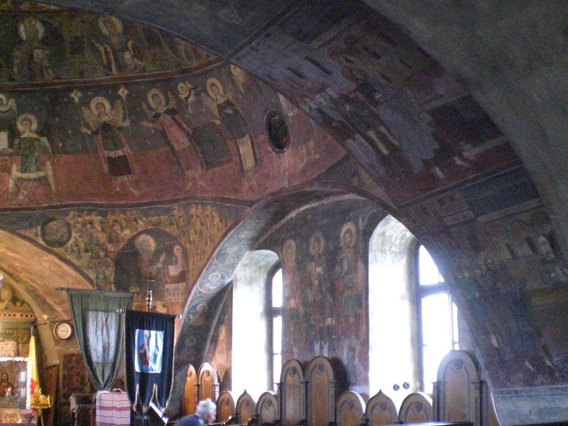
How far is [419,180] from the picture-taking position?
9.61 metres

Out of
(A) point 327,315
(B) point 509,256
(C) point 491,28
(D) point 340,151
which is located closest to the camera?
(C) point 491,28

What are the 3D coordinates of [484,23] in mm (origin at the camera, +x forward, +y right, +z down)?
(6920, 1759, -1655)

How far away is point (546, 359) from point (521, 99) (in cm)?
316

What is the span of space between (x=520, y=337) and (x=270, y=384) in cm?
791

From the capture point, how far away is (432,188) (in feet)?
31.1

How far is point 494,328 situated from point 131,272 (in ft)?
28.6

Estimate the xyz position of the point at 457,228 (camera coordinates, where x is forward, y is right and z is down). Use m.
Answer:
(9.49, 2.09, 0.19)

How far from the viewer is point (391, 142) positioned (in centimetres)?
953

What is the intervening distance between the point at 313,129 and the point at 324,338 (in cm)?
392

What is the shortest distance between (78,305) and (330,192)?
5525 mm

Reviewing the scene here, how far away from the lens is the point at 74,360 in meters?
17.7

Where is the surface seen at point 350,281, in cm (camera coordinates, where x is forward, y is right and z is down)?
(1336, 113, 115)

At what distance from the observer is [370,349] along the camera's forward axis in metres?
12.7

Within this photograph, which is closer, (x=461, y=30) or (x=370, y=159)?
(x=461, y=30)

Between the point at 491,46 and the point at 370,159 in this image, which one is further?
the point at 370,159

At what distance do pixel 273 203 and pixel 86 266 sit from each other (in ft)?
15.0

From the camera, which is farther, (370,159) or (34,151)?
(34,151)

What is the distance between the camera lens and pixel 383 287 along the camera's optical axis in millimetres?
13077

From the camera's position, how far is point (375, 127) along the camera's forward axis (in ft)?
31.3

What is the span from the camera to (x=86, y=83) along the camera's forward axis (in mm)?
14663

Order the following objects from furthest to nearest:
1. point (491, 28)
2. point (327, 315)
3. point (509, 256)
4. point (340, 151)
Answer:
point (327, 315) > point (340, 151) > point (509, 256) > point (491, 28)

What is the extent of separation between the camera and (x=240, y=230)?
14.6m
